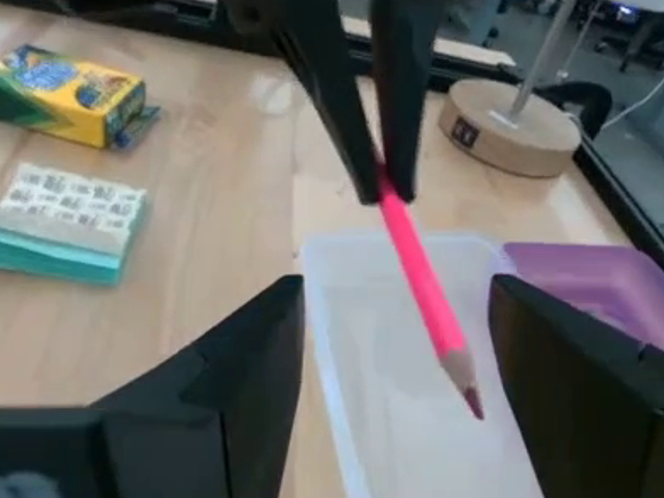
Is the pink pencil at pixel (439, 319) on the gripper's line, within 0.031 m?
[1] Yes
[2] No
[1] Yes
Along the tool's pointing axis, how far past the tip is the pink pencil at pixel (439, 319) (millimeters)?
7 mm
